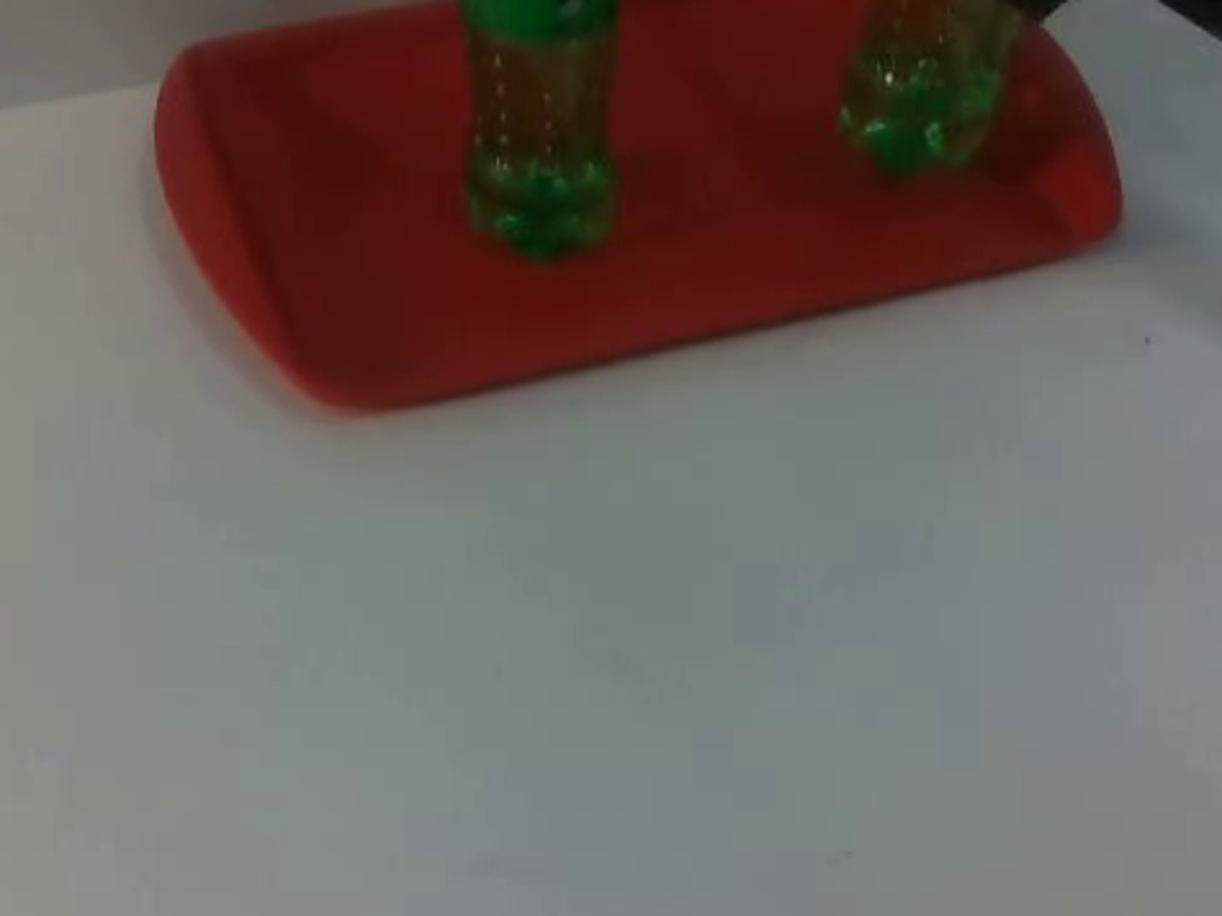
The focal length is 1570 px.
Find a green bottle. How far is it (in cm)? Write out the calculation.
Location: (541, 39)
Endpoints: (474, 122), (605, 122)
Size in the image = 605 - 474 = 131 px
Actual size ≈ 5.0 cm
Depth = focal length × actual size / size in the image = 1570 × 5.0 / 131 = 59.9 cm
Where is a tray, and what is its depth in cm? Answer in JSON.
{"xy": [307, 140], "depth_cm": 68.6}
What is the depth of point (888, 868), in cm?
46.1
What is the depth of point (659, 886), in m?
0.46
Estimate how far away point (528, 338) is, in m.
0.60
